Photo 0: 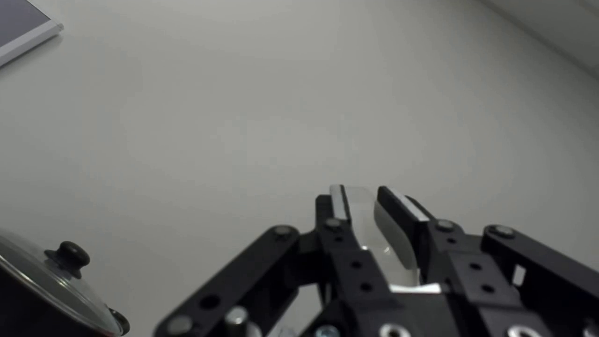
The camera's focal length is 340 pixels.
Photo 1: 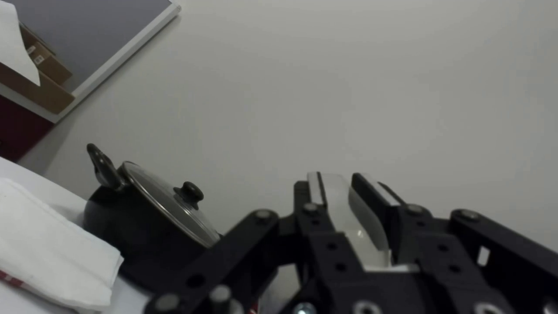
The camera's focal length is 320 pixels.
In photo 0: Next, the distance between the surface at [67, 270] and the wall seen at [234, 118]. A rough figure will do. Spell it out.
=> Six hundred fourteen millimetres
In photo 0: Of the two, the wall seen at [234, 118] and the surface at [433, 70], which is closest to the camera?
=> The wall seen at [234, 118]
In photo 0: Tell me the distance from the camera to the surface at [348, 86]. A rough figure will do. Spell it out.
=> One thousand eighty-three millimetres
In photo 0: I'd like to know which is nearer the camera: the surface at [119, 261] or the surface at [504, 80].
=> The surface at [119, 261]
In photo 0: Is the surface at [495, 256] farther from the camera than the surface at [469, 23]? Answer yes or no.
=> No
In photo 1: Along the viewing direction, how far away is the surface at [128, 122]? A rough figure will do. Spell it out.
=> One thousand sixty millimetres
